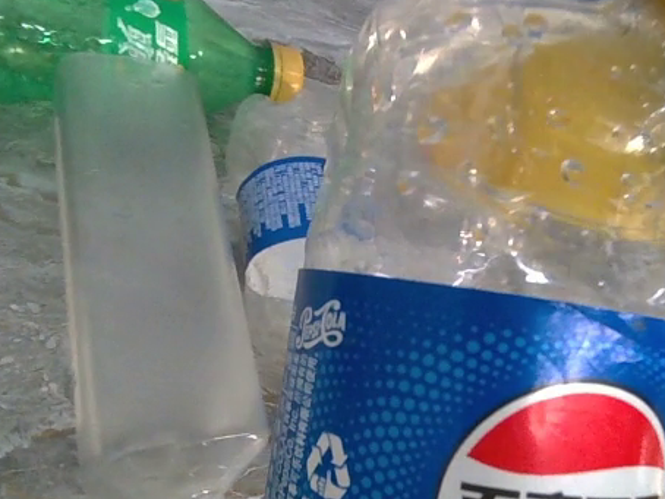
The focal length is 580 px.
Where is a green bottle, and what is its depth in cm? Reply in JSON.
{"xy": [10, 15], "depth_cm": 22.6}
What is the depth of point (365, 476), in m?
0.06
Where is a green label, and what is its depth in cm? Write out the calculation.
Location: (147, 19)
Edges: (108, 19), (185, 21)
Size in the image = √((185 − 108)² + (21 − 19)²) = 77 px
Physical size ≈ 3.1 cm
Depth = focal length × physical size ÷ size in the image = 580 × 3.1 ÷ 77 = 23.4 cm
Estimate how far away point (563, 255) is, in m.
0.07
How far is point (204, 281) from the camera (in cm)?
20.6
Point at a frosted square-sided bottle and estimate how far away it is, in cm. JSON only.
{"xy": [169, 403], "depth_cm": 17.9}
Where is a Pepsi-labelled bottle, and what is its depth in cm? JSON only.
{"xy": [495, 259], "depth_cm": 7.0}
